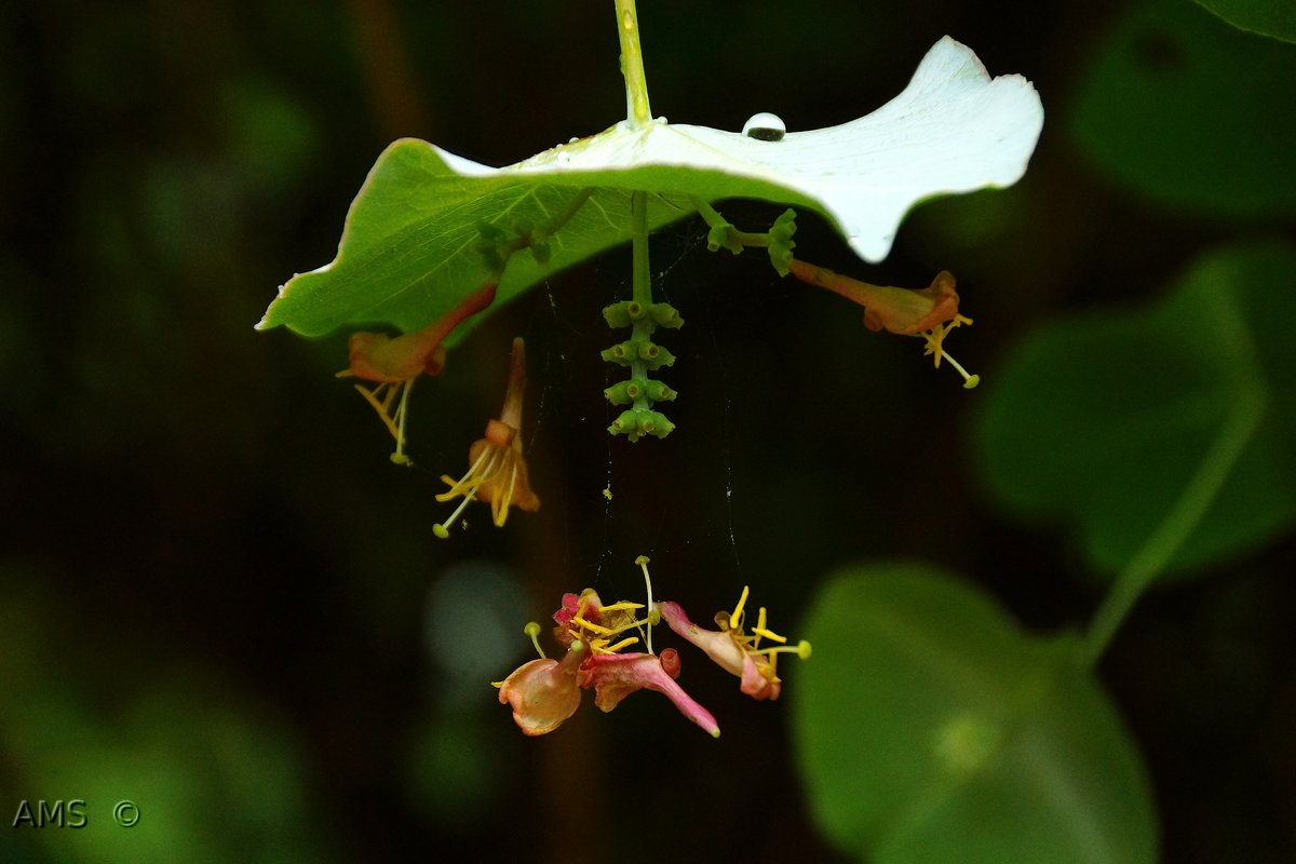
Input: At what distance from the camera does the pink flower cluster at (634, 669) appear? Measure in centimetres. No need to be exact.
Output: Depth: 17 cm.
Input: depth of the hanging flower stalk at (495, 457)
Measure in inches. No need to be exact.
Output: Maybe 7 in.
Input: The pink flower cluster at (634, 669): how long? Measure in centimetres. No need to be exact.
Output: I make the pink flower cluster at (634, 669) about 3 cm.
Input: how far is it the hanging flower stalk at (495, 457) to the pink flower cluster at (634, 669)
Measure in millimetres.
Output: Roughly 25 mm.
